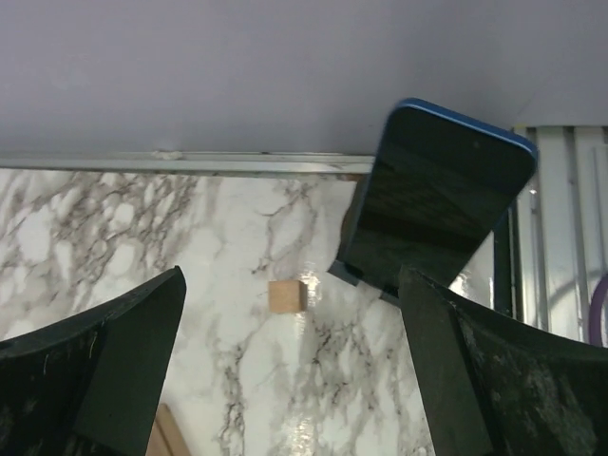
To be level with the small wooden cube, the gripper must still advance 71 millimetres.
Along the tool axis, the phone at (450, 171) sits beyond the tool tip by 54 millimetres.
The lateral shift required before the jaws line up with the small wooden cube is 8 millimetres left.
